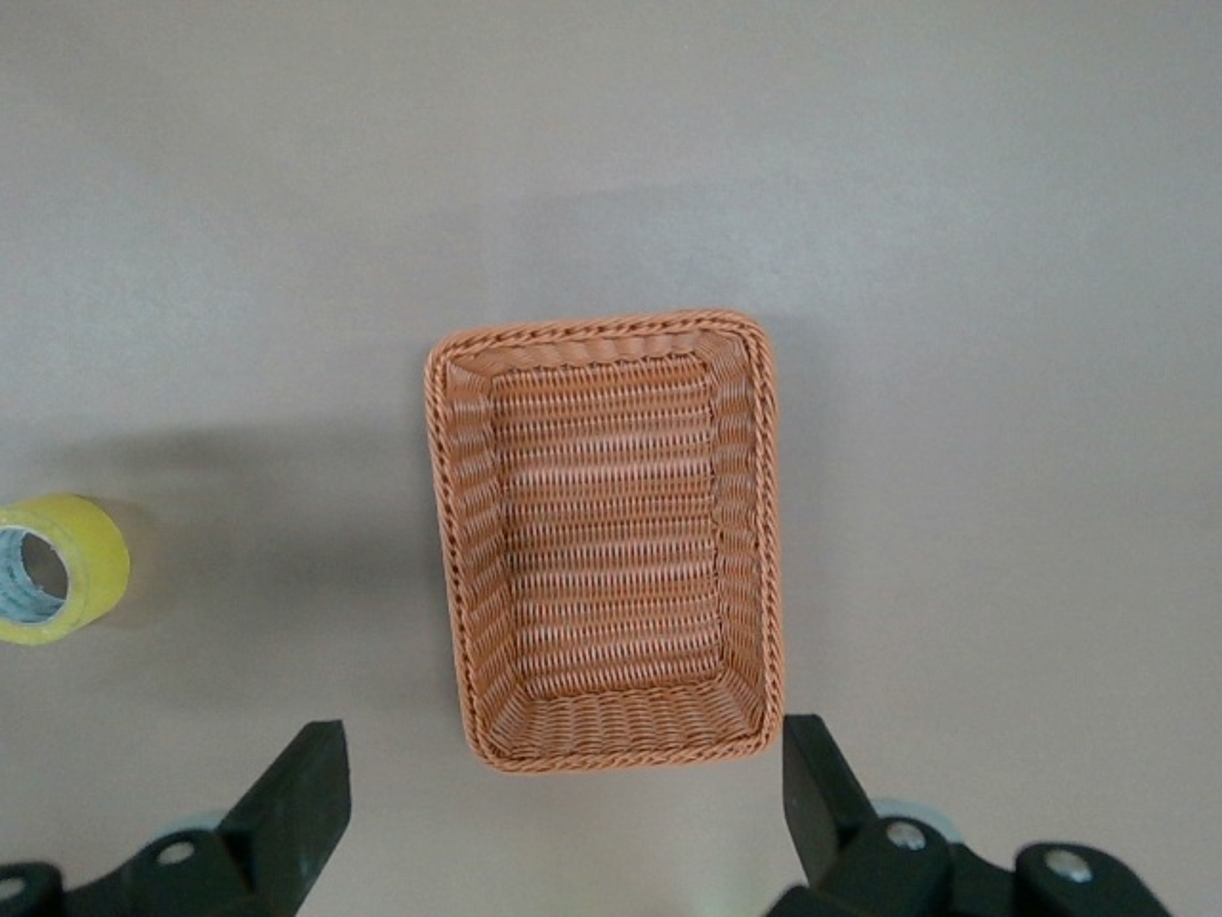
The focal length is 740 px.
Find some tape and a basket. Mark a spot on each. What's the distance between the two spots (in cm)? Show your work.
Tape: at (58, 526), depth ≈ 53.6 cm
Basket: at (604, 449), depth ≈ 58.6 cm
Difference in the image plane ≈ 40.3 cm
Depth difference = 58.6 - 53.6 = 5.0 cm
Straight-line distance = √(difference in the image plane² + depth difference²) = √(40.3² + 5.0²) = 40.6 cm
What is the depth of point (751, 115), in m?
0.546
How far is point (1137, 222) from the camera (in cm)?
55.5
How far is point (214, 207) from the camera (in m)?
0.561
